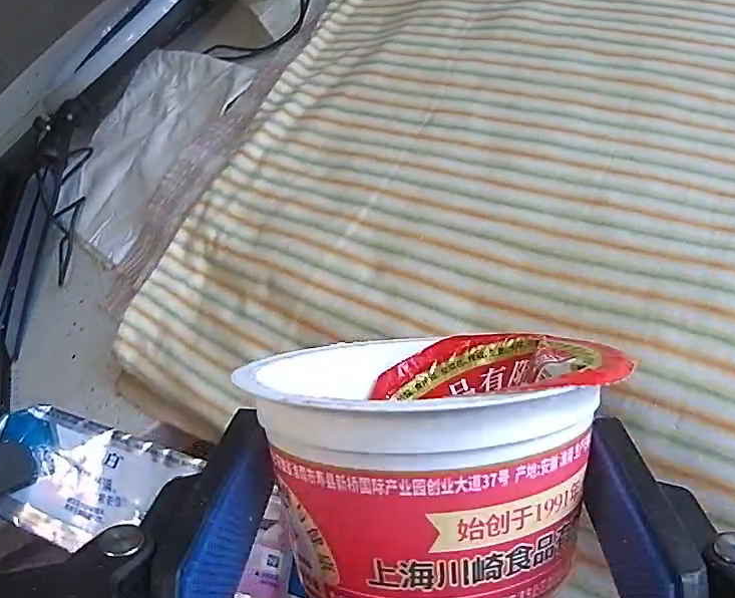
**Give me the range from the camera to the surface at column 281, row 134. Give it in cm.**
Approx. 35.3 cm

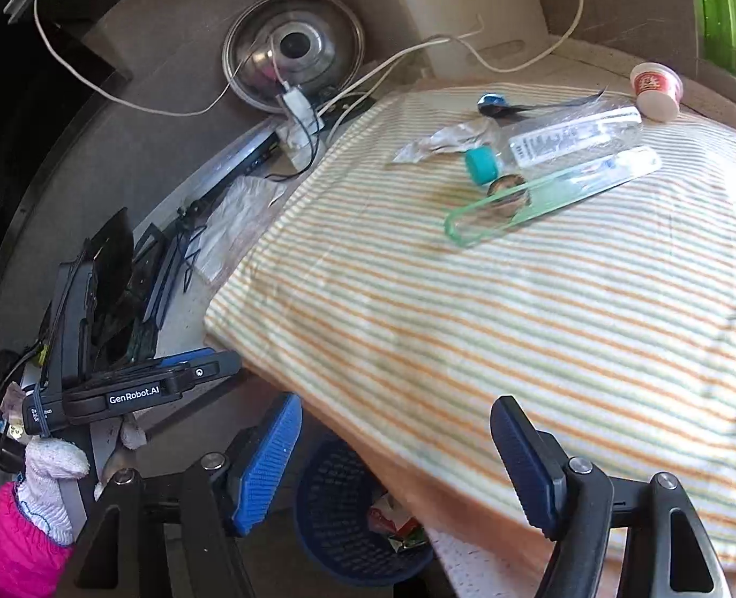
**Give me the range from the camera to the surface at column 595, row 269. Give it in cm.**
Approx. 17.6 cm

